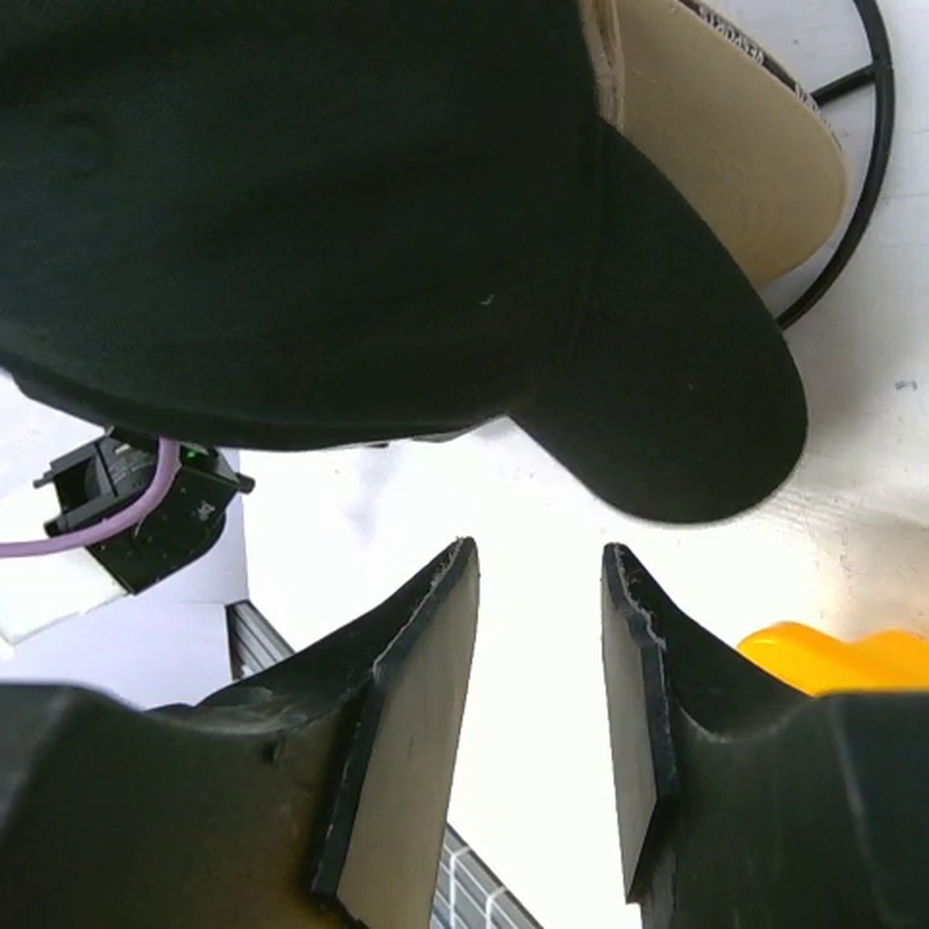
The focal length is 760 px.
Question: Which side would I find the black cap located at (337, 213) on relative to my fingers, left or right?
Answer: left

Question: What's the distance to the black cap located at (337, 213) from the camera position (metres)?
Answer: 0.132 meters

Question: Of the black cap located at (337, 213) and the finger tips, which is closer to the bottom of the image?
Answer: the finger tips

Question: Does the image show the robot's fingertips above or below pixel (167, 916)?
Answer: above

